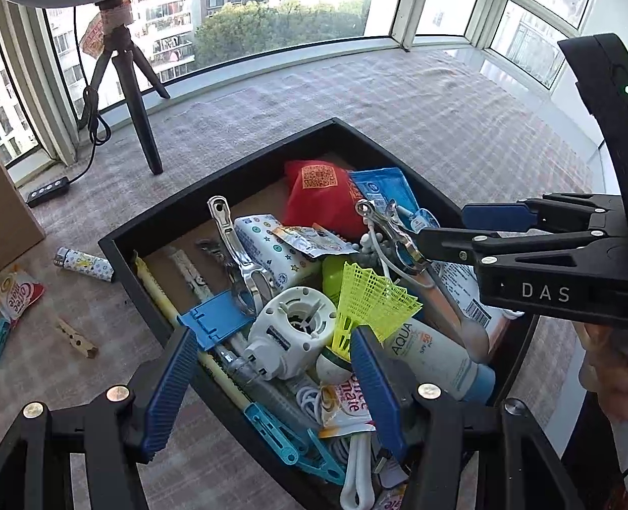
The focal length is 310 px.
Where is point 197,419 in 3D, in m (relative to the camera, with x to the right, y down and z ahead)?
(-0.089, 0.134, 0.211)

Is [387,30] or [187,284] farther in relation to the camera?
[387,30]

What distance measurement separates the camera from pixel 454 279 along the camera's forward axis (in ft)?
0.880

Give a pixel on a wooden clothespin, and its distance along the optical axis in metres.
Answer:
(77, 339), 0.209 metres

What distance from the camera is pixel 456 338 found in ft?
0.785

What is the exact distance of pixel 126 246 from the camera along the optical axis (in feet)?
0.779

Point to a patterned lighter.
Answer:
[85, 263]

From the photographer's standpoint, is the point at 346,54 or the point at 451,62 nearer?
the point at 346,54

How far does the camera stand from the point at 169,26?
34.1 centimetres

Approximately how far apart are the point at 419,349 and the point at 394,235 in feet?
0.325

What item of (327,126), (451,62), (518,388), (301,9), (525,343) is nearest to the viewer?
(525,343)

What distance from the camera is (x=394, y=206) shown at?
298mm

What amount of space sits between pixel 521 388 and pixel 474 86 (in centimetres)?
77.5

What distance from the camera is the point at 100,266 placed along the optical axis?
0.250 metres

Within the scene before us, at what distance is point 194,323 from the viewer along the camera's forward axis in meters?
0.227

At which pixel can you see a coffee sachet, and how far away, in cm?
[16,296], 21.2 cm

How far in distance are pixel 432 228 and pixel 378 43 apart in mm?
752

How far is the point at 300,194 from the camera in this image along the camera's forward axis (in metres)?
0.296

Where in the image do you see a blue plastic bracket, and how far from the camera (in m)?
(211,319), 0.234 m

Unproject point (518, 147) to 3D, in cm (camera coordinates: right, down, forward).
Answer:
(46.6, -23.3, 55.3)

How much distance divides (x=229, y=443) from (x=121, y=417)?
0.599 feet
